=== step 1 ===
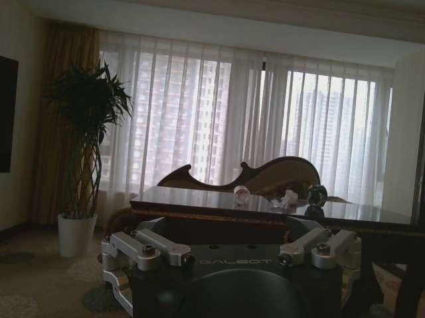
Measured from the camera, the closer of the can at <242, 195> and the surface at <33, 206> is the can at <242, 195>.
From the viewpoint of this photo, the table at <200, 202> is 1.01 metres away.
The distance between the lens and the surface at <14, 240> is 2.50 metres.
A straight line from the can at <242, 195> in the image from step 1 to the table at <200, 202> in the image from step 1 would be 0.17 metres long.
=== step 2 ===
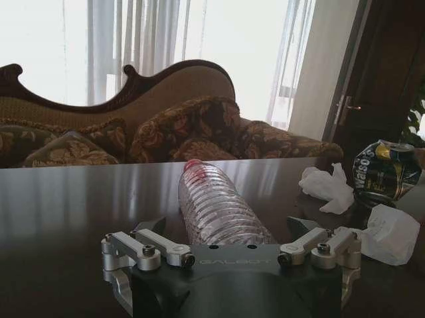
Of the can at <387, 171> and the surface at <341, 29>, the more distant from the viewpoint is the surface at <341, 29>.
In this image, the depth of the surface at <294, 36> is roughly 2.88 metres.
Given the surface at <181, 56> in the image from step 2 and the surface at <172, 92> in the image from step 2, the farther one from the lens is the surface at <181, 56> in the image from step 2.
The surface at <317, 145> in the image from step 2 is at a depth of 1.32 metres.
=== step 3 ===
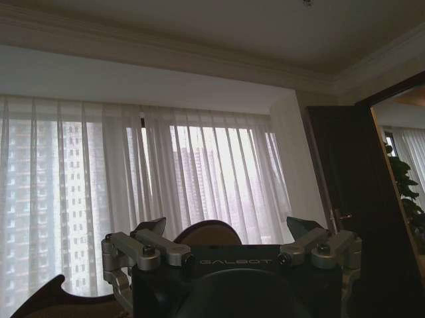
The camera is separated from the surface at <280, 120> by 2.87 metres.
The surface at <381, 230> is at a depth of 2.42 metres.
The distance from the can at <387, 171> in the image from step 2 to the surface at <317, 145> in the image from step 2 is 0.90 metres.
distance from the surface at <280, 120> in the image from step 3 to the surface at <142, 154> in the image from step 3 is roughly 1.51 metres
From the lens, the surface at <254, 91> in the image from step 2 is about 2.80 metres away.
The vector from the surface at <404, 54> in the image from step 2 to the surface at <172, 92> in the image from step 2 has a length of 1.88 metres.
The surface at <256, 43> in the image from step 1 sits 2.83 metres from the camera.
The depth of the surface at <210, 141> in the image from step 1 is 3.16 metres.
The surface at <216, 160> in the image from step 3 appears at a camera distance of 3.07 metres.
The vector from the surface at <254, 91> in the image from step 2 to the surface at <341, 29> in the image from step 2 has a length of 0.98 metres.
